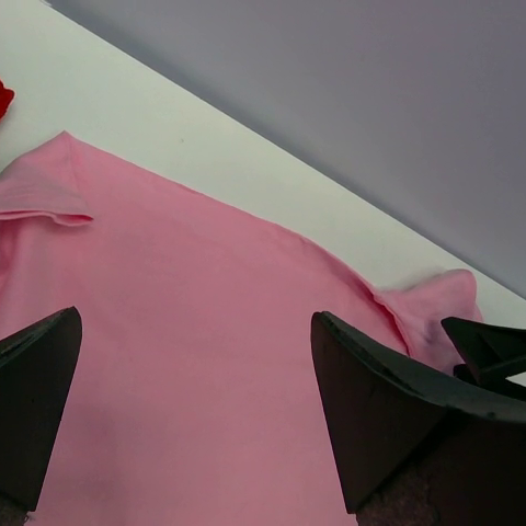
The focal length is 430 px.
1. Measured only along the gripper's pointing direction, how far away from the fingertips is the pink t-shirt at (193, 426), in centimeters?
2.5 centimeters
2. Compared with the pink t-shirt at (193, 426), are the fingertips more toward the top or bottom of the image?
top
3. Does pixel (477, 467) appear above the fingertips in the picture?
no
